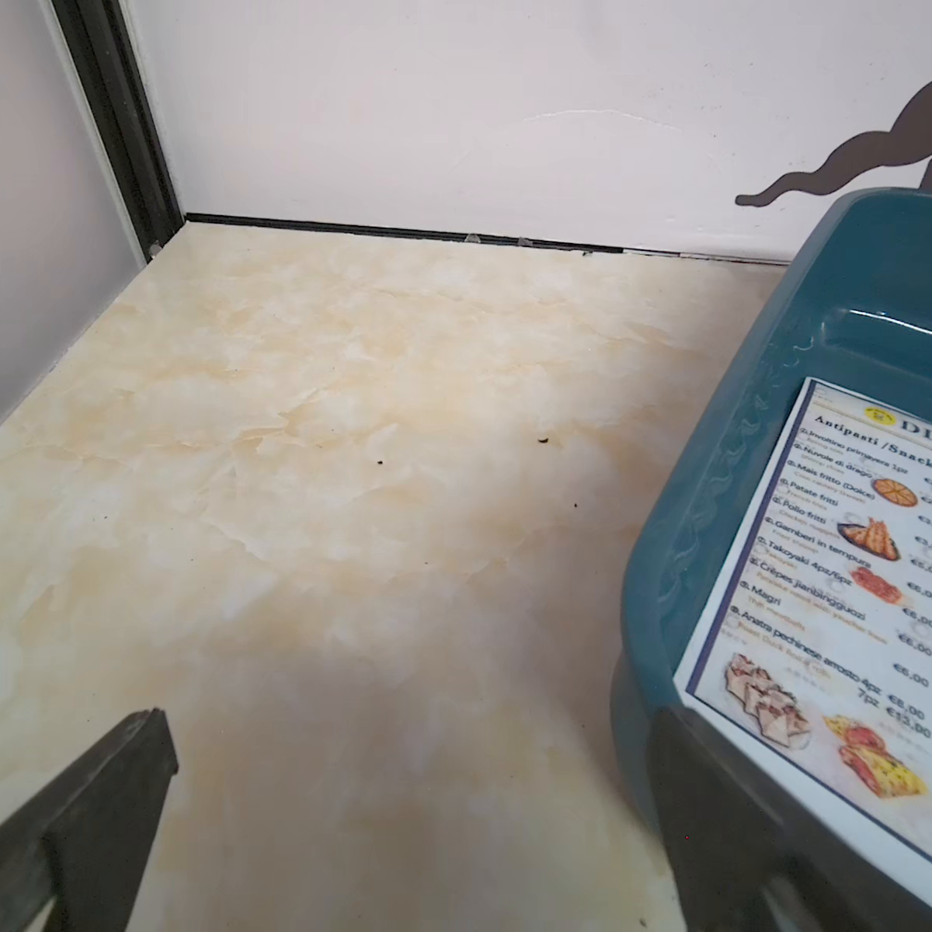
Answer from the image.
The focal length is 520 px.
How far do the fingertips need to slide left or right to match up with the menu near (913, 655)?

right: 179 millimeters

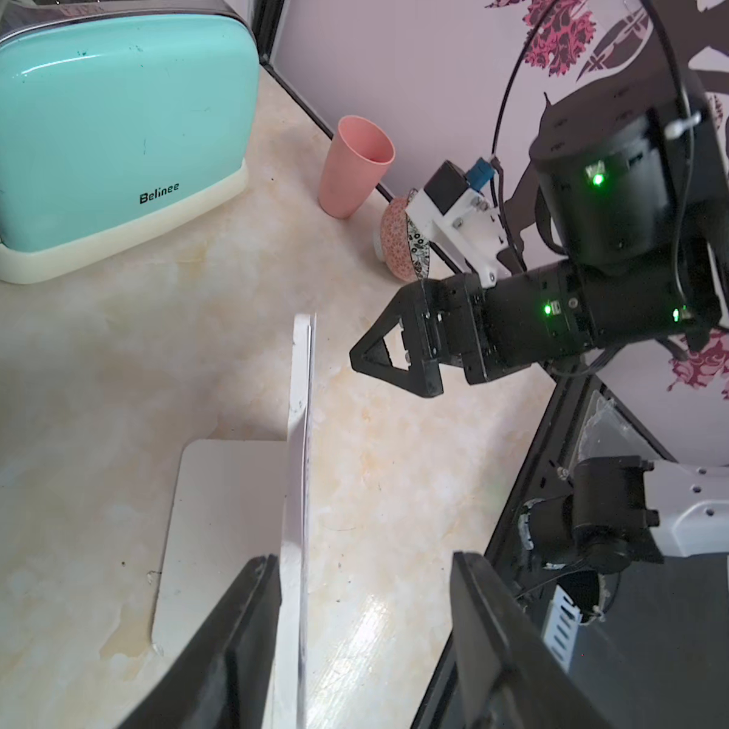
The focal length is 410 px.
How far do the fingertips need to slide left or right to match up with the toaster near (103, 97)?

left: 180 millimeters

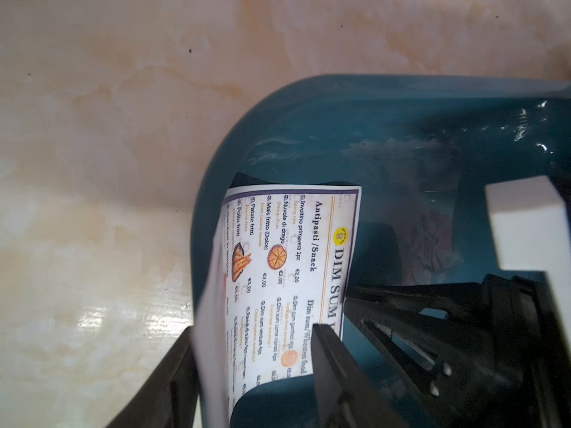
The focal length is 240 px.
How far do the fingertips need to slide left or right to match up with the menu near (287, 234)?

right: 21 millimeters

